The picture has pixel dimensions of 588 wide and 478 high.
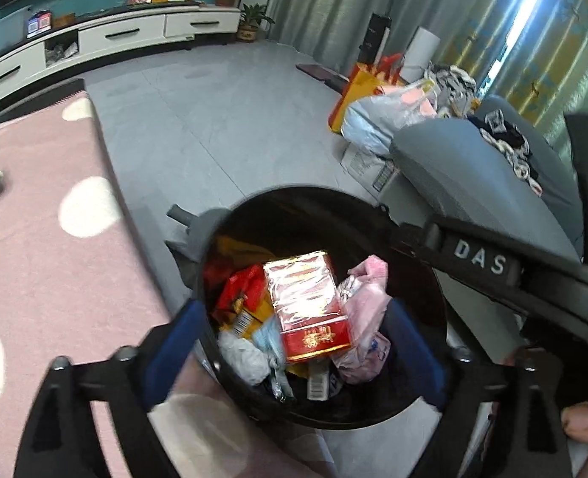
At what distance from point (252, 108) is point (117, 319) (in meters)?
1.18

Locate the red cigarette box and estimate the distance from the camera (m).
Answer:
[308, 306], 0.220 m

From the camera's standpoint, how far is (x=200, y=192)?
747 millimetres

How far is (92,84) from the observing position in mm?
942

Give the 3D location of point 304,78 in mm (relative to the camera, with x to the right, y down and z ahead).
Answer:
(69, -1075, 1522)

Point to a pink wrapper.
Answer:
(365,311)

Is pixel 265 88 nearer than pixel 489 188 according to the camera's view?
No

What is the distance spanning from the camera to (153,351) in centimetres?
7.0

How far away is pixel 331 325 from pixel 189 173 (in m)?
0.73

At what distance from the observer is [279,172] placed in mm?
893

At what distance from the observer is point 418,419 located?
0.54 m

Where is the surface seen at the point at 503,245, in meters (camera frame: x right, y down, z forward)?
(0.073, 0.003, 0.069)

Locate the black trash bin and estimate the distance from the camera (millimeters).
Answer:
(431,289), 234 millimeters

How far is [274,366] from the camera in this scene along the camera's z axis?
230 millimetres

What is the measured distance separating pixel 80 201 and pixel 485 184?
719mm

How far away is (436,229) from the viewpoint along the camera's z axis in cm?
9.6

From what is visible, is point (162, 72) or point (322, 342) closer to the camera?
point (322, 342)

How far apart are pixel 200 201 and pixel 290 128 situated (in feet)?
1.91

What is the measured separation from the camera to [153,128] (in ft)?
2.81

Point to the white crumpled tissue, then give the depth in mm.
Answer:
(244,355), 225 mm

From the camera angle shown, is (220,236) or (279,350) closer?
(220,236)
